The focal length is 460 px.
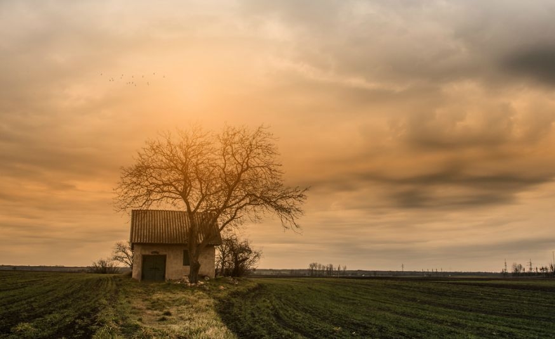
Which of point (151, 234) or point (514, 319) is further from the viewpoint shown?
point (151, 234)

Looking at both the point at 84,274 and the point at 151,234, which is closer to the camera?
the point at 151,234

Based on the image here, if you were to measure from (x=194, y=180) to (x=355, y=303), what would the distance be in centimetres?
1803

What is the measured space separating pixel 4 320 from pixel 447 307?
25.5m

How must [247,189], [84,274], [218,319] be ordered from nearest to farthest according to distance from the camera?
[218,319], [247,189], [84,274]

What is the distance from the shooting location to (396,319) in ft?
73.5

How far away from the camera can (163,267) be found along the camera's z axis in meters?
43.5

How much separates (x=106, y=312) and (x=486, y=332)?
1591cm

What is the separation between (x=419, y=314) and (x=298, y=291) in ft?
55.5

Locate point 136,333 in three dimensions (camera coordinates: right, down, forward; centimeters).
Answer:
(-455, 532, 1477)

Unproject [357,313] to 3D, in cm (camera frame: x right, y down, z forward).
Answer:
(428, 768, 2434)

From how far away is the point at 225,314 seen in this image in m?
22.1

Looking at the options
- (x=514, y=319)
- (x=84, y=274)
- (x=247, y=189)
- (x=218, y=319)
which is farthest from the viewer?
(x=84, y=274)

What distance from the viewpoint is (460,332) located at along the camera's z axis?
18.7 meters

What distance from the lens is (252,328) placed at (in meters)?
17.8

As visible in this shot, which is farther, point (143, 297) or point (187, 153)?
point (187, 153)

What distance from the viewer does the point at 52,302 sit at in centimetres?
2267

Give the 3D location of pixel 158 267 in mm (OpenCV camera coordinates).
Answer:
(-11296, 9338, 43344)

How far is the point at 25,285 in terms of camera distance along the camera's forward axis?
117 ft

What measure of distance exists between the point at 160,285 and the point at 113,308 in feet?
52.3

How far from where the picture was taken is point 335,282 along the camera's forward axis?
65.6 meters

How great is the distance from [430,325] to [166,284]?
2337cm

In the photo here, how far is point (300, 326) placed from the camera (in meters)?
18.8
